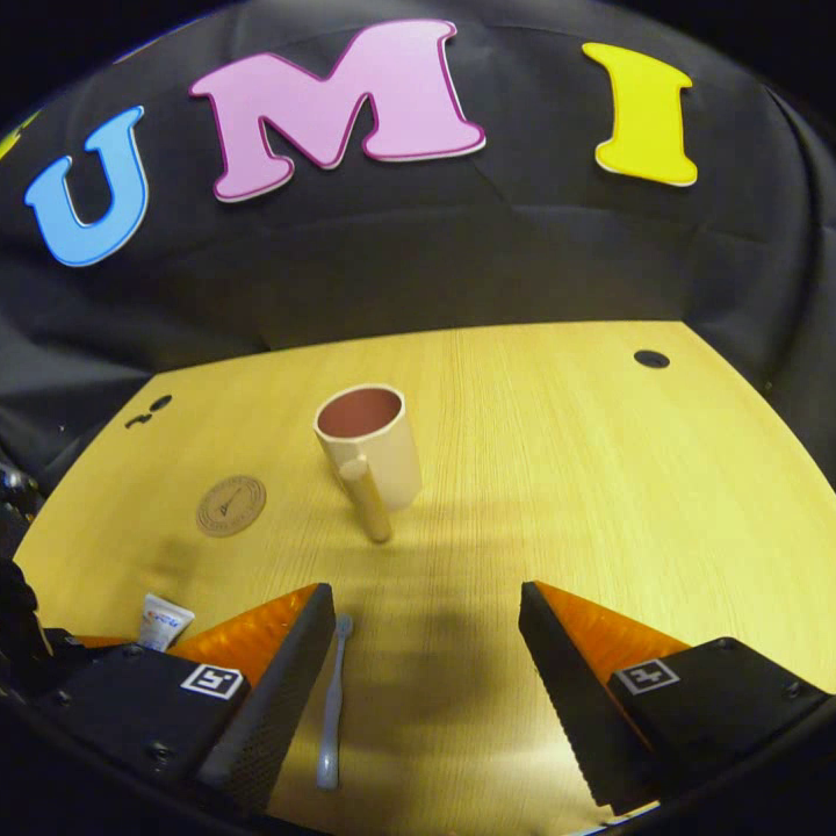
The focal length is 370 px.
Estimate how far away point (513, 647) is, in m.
0.201
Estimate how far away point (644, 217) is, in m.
0.371
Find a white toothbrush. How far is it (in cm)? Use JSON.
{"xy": [344, 619], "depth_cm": 23.8}
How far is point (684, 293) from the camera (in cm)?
45.6
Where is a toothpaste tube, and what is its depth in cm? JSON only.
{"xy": [164, 617], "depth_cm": 23.6}
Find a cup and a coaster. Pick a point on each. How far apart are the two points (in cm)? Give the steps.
Cup: at (359, 425), depth ≈ 33.3 cm
Coaster: at (230, 506), depth ≈ 35.5 cm
Gap across the image ≈ 17.6 cm
Depth gap = 35.5 - 33.3 = 2.2 cm
Distance = √(gap across the image² + depth gap²) = √(17.6² + 2.2²) = 17.7 cm
